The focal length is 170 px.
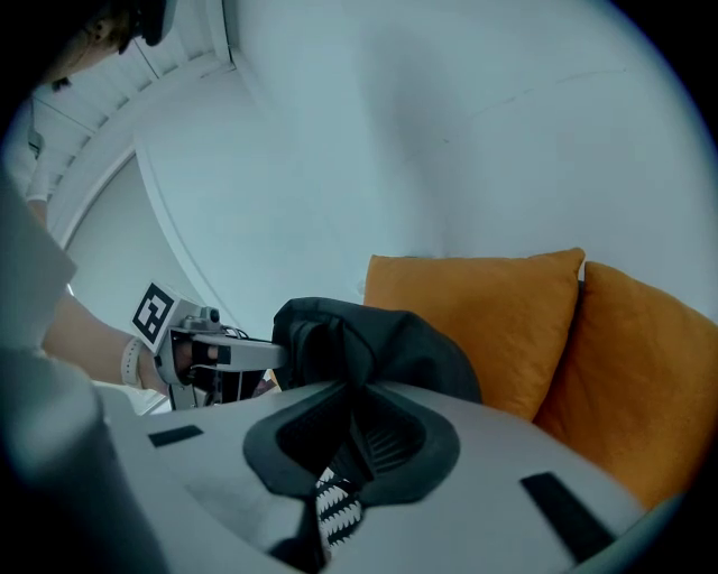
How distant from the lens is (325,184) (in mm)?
766

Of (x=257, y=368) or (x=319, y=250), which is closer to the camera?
(x=257, y=368)

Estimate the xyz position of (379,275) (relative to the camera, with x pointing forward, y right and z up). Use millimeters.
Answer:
(441, 54, 31)

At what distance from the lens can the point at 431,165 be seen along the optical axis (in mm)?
307

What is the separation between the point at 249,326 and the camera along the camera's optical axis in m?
1.081

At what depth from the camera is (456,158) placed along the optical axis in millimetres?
252

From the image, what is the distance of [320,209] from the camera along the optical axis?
978mm

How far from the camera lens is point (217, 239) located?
89.0 centimetres

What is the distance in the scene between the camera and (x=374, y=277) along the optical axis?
0.469 meters

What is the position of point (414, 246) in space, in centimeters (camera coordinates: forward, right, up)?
(51.2, 17.4, 12.9)

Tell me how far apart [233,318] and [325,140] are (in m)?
1.217

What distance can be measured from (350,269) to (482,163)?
99.2 centimetres

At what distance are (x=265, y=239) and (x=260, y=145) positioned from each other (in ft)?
2.098

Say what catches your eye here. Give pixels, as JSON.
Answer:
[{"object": "backpack", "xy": [369, 348]}]

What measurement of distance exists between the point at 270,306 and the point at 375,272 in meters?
0.933

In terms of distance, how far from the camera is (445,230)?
14.81 inches

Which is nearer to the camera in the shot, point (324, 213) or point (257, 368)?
point (257, 368)

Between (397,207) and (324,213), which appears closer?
(397,207)
